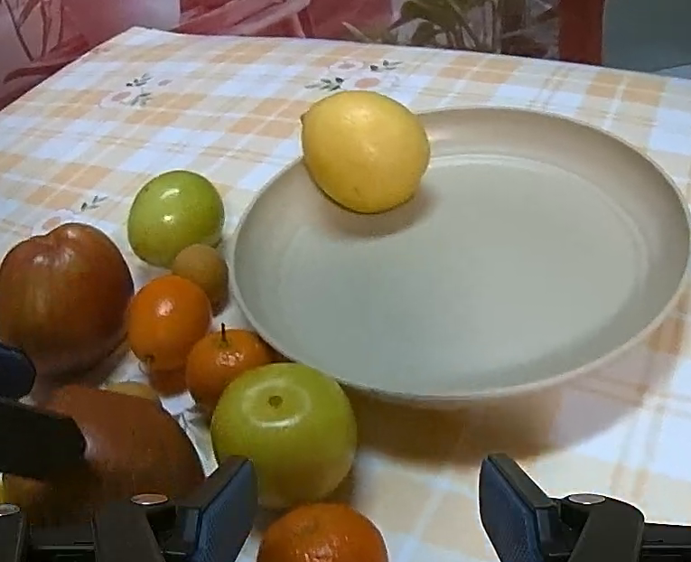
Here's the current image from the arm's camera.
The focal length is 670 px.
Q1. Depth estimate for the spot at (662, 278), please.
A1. ~24.2 cm

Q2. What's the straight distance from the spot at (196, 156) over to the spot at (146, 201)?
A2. ~11.5 cm

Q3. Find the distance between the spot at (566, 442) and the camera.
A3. ~21.7 cm

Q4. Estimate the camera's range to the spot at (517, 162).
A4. ~33.4 cm

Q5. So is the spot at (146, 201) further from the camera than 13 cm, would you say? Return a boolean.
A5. true

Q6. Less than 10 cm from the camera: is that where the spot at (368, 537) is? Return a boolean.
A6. false

